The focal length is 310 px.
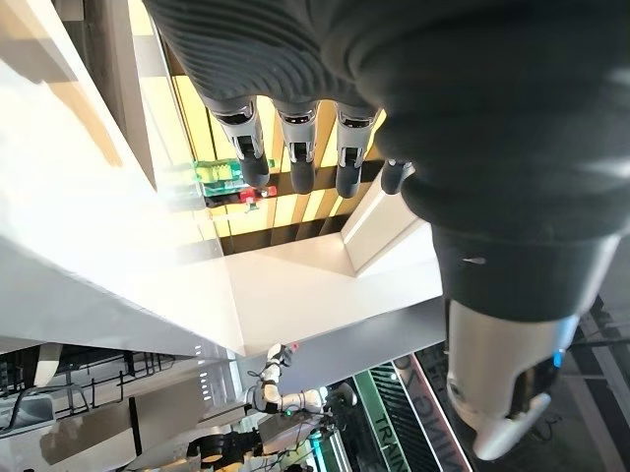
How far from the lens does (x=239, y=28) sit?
0.07 meters

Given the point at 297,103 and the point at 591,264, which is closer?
the point at 591,264

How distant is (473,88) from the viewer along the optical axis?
1.95 inches

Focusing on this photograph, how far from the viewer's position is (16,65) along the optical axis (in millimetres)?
70

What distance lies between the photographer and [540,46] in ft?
0.14

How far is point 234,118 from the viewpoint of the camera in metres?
0.12

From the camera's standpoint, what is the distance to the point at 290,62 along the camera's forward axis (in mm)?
78

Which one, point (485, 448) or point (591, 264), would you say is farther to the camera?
point (485, 448)

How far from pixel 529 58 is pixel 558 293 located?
44 mm

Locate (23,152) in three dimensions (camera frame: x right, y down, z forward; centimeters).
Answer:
(-6.7, -2.3, 6.9)

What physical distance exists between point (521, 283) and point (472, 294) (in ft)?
0.03

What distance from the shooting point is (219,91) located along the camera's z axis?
0.307ft

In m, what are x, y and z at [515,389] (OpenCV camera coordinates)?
(0.049, 0.034, 0.078)

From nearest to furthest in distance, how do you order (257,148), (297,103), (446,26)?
(446,26), (297,103), (257,148)

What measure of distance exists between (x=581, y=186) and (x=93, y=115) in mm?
144

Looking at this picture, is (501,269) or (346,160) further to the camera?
(346,160)

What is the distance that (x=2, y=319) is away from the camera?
3.23 inches

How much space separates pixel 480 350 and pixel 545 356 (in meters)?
0.01

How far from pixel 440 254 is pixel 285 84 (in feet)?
0.21

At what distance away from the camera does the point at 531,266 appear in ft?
0.20

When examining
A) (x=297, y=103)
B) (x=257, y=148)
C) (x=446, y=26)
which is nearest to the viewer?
(x=446, y=26)

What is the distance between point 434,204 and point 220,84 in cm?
7.0

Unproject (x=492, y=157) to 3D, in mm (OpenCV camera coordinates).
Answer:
(30, -17, 54)
